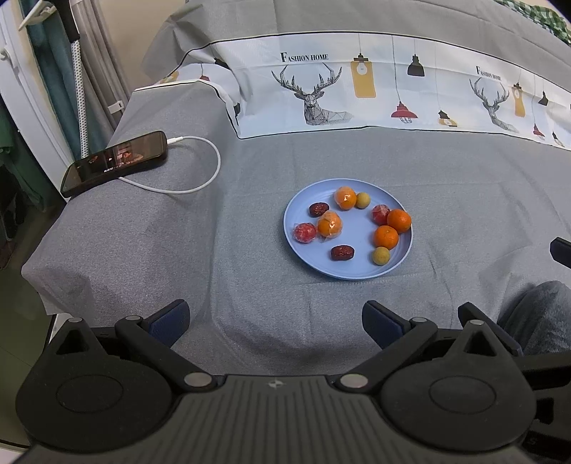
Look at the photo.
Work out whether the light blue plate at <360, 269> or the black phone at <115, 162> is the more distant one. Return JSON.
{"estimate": "light blue plate"}
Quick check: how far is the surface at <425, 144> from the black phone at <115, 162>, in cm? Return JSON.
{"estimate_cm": 62.4}
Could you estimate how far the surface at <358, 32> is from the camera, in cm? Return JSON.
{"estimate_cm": 53.0}
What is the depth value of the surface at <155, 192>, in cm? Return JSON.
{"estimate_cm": 28.8}
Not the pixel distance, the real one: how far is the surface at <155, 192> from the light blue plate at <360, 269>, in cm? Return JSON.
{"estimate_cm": 28.7}
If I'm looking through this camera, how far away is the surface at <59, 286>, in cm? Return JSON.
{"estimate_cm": 21.4}
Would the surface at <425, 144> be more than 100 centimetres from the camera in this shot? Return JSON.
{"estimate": false}
